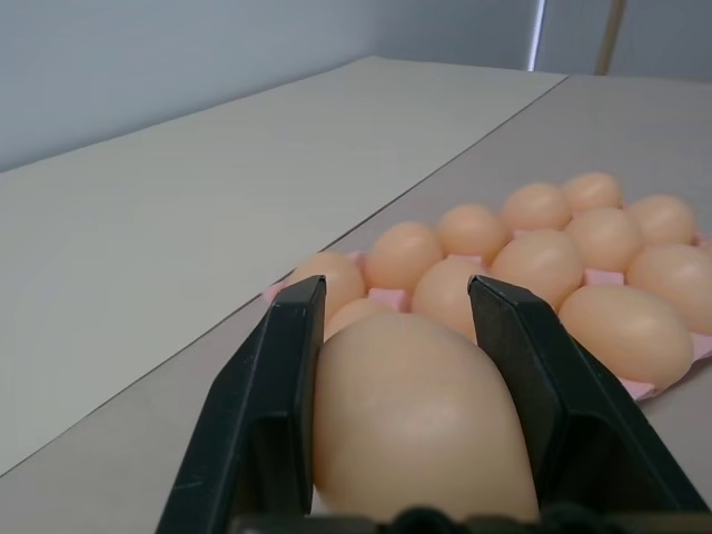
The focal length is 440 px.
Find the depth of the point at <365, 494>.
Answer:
about 6.6 cm
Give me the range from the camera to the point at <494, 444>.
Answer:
about 6.6 cm
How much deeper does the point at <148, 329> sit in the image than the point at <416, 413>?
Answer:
about 15.7 cm
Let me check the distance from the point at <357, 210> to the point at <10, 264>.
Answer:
about 23.5 cm
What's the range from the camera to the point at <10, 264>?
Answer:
about 28.4 cm
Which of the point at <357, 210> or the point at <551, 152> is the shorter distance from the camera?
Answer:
the point at <357, 210>
